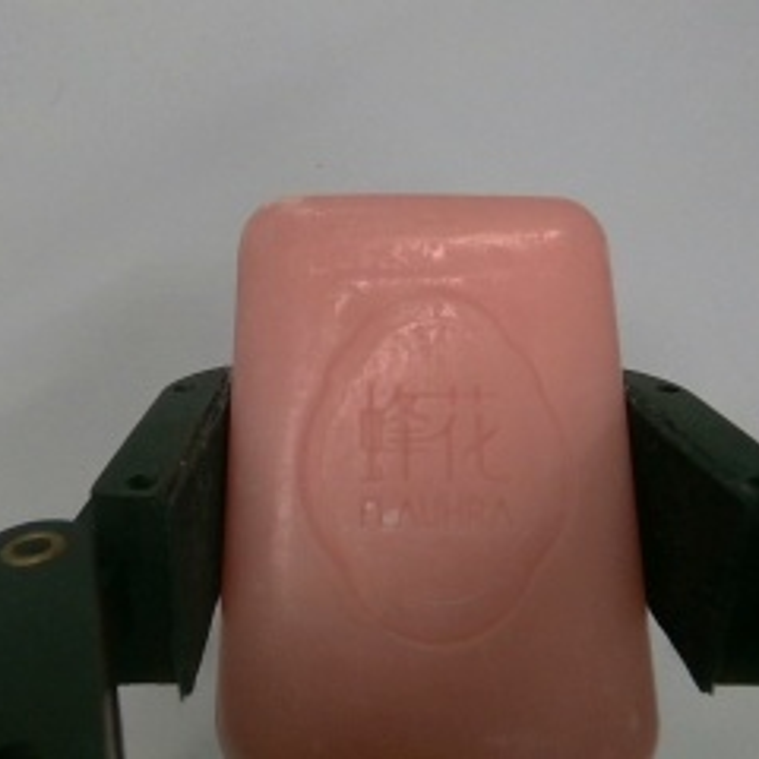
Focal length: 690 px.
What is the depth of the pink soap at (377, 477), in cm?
8.4
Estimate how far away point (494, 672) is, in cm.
7.6
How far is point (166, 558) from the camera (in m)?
0.069
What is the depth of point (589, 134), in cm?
20.1
